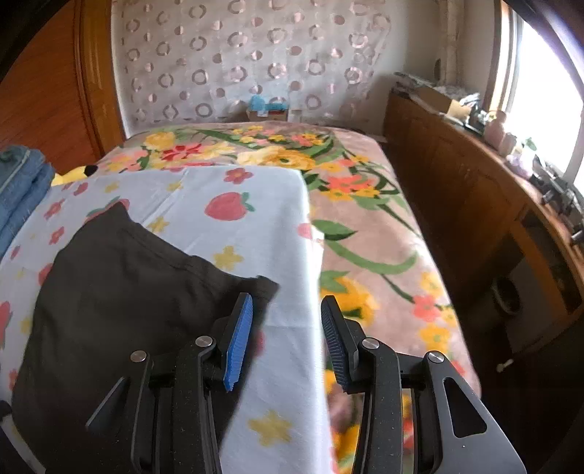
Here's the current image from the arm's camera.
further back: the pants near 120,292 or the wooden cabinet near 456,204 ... wooden cabinet
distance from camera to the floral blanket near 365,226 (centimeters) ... 60.4
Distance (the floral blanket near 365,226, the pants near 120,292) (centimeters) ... 58.7
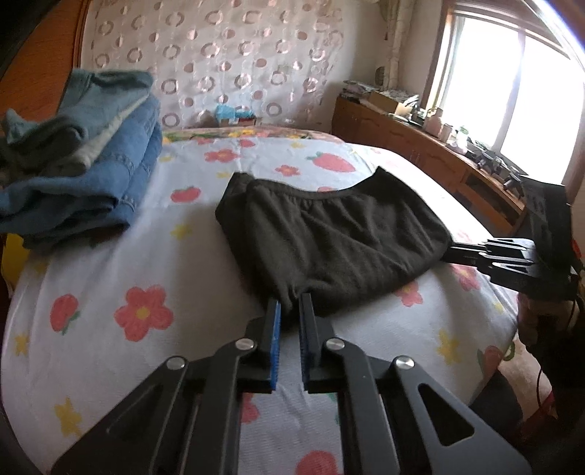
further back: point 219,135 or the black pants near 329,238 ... point 219,135
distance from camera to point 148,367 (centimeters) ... 9.6
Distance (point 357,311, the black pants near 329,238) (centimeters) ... 5.9
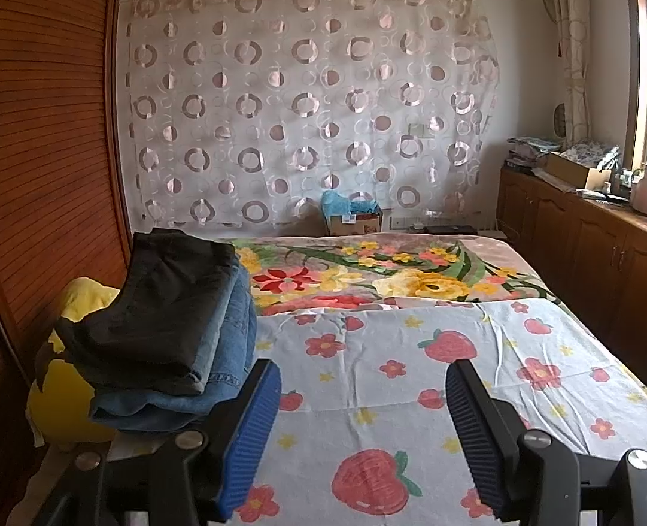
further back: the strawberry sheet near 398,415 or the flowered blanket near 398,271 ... flowered blanket
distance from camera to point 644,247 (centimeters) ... 106.3
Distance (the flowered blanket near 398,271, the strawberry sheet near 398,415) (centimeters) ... 97.6
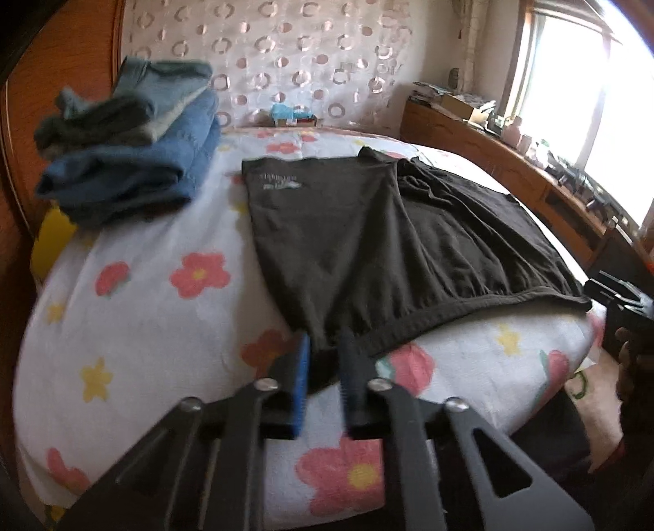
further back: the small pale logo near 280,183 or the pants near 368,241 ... small pale logo
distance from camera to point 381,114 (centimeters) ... 184.3
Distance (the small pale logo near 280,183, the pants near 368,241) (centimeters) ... 11.7
